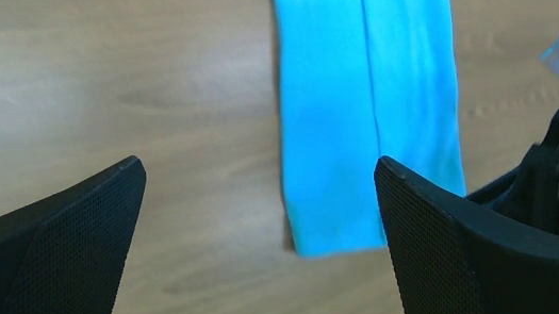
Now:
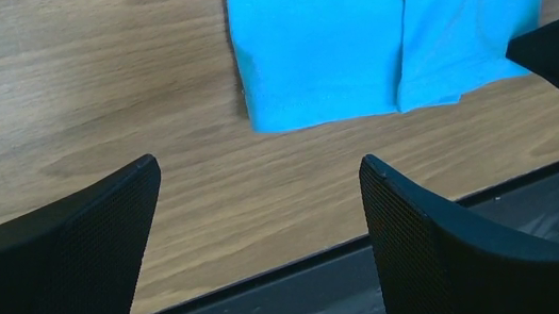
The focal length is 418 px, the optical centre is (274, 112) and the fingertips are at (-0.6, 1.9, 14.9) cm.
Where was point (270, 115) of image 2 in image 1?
[310, 243]
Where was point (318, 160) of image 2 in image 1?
[338, 286]
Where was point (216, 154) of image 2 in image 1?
[272, 278]
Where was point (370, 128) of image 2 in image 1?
[367, 263]
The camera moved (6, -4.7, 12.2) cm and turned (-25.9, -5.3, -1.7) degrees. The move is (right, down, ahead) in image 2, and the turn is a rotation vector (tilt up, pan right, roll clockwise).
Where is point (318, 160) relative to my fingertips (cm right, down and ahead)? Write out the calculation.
Match in image 1: (338, 286)
Lens distortion: small
With the camera's turn undone = (338, 286) rotated by (25.9, 5.3, 1.7) degrees = (370, 91)
Disparity in y = 91 - 160 = -69 px
Pixels from centre = 91 - 112 = -21 px
Depth = (focal length * move down - pixels from centre * move ahead) / disparity = (418 * (-4.7) - (-21) * 12.2) / (-69) = (-1964.6 - (-256.2)) / (-69) = -1708.4 / (-69) = 24.8 cm
Right of the camera = (x - centre x) * depth / focal length = (318 - 274) * 24.8 / 418 = 2.6 cm
Down from the camera = (y - centre y) * depth / focal length = (160 - 112) * 24.8 / 418 = 2.8 cm
From the fingertips = (right, down, depth) - fingertips = (2.6, 2.8, 24.8) - (-0.6, 1.9, 14.9) = (3.2, 0.9, 9.9) cm
Between the fingers? no
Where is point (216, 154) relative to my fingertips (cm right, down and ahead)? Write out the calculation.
Match in image 1: (272, 278)
Lens distortion: small
With the camera's turn undone = (272, 278) rotated by (25.9, 5.3, 1.7) degrees = (308, 82)
Disparity in x = 308 - 216 = 92 px
Pixels from centre = 308 - 274 = 34 px
Depth = (focal length * move right - pixels from centre * move ahead) / disparity = (418 * 6 - 34 * 12.2) / 92 = (2508 - 414.8) / 92 = 2093.2 / 92 = 22.8 cm
Right of the camera = (x - centre x) * depth / focal length = (216 - 274) * 22.8 / 418 = -3.2 cm
Down from the camera = (y - centre y) * depth / focal length = (154 - 112) * 22.8 / 418 = 2.3 cm
From the fingertips = (right, down, depth) - fingertips = (-3.2, 2.3, 22.8) - (-0.6, 1.9, 14.9) = (-2.6, 0.4, 7.9) cm
Between the fingers? no
